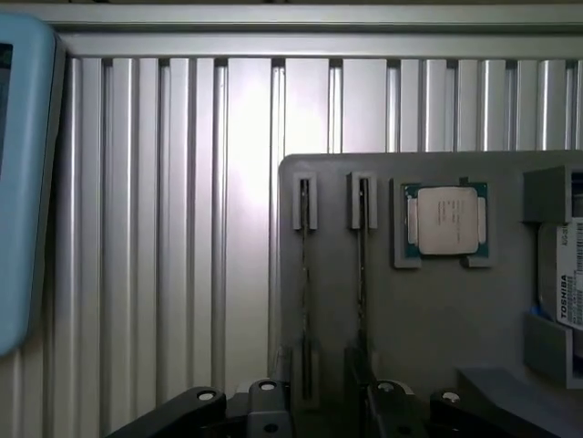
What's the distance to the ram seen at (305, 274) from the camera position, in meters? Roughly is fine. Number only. 0.23
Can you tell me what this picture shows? A gripper is seen from above over a grey holder with a processor chip, two thin upright boards in slots and a Toshiba drive, all on a ridged metal surface with a light-blue object at the left edge.
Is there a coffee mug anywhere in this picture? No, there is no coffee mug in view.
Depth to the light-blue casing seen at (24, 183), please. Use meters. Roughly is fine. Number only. 0.22
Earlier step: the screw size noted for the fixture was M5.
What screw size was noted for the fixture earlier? The screw size noted was M5.
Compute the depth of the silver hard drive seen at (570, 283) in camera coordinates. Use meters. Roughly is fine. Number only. 0.20
